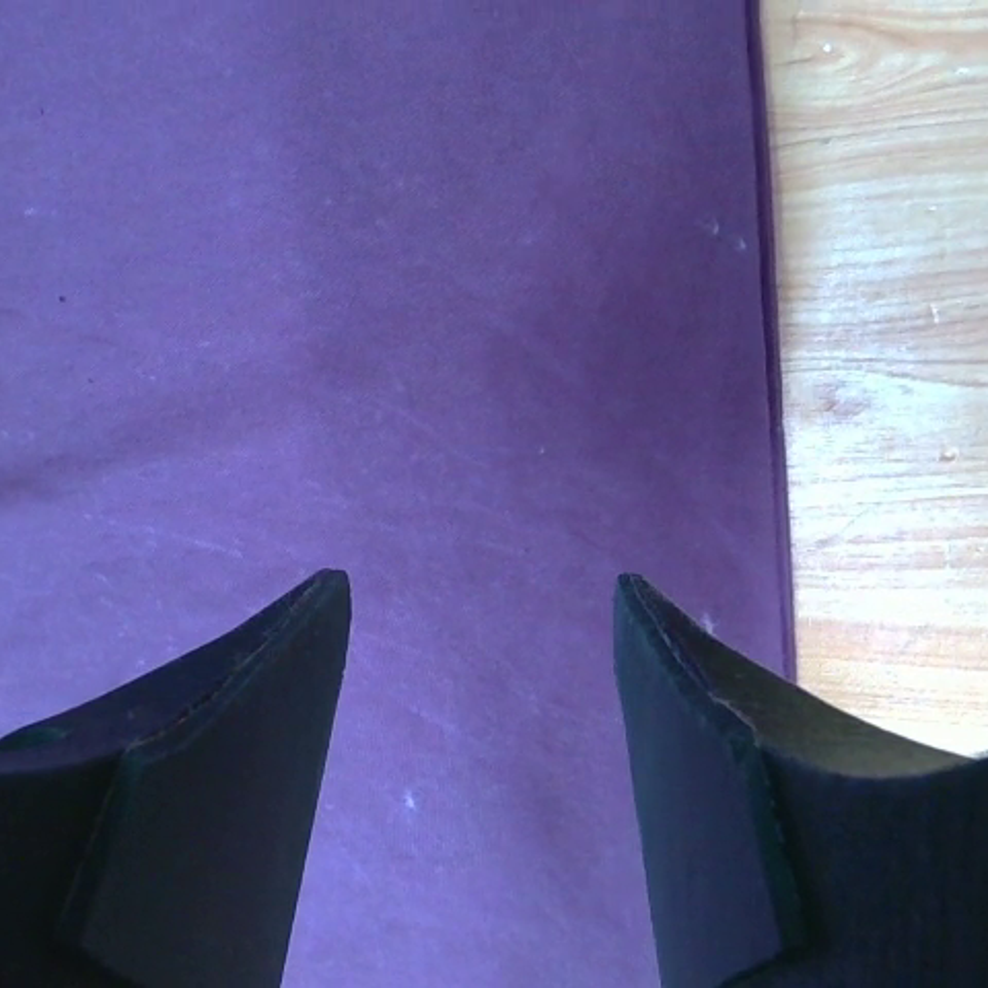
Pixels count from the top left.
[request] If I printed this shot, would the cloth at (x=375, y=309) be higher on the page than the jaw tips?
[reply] yes
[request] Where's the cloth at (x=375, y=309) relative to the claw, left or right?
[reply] left
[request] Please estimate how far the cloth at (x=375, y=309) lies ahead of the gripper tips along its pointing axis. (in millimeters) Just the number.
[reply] 73
